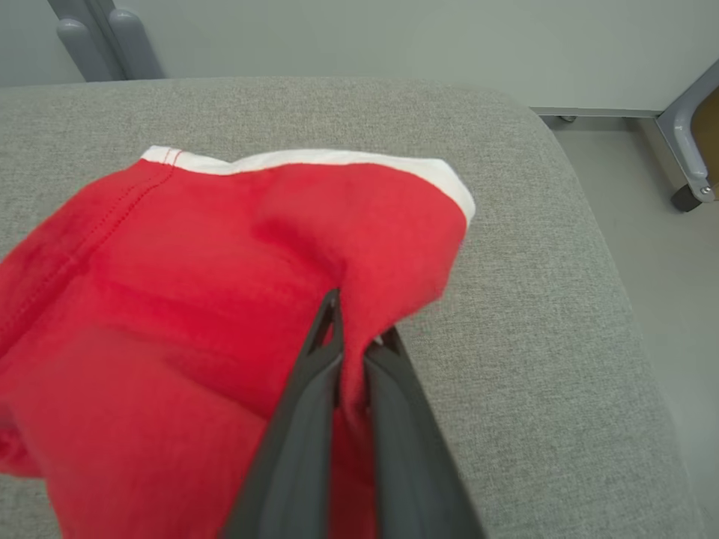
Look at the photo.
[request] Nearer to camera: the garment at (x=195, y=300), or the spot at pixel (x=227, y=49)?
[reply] the garment at (x=195, y=300)
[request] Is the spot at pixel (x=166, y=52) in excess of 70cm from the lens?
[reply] no
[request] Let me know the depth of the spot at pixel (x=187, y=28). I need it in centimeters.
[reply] 46.1cm
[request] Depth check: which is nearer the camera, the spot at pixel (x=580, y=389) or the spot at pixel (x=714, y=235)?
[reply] the spot at pixel (x=580, y=389)
